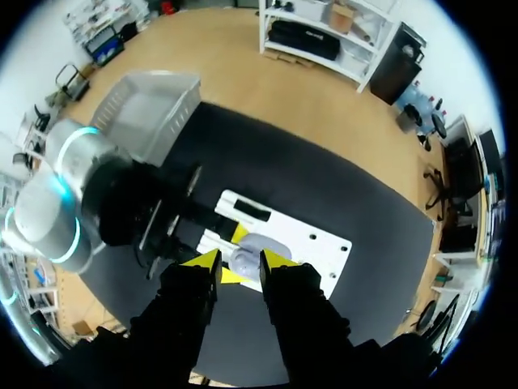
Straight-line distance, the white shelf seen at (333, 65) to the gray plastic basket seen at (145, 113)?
1727 millimeters
